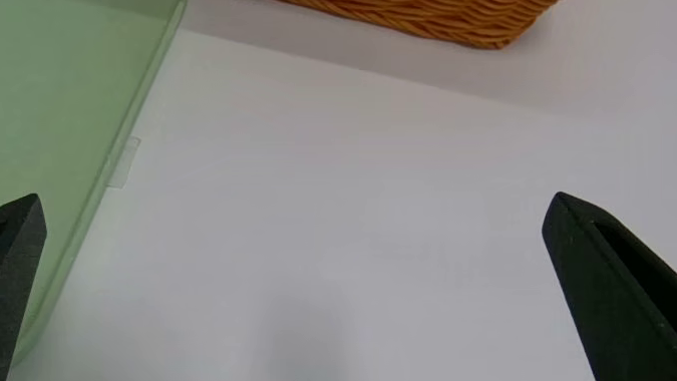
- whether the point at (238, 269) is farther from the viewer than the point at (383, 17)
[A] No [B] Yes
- A
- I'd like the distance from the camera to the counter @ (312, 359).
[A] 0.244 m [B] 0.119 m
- A
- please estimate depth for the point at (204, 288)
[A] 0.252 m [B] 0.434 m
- A
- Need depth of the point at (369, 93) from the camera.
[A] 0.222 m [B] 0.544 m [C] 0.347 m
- C
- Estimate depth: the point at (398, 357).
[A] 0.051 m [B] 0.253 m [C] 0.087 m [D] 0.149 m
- B
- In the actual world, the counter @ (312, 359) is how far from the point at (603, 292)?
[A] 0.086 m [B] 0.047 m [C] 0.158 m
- C
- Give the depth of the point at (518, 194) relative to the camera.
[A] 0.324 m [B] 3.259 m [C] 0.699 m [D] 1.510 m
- A
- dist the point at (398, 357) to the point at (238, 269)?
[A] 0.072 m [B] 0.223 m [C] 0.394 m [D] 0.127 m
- A
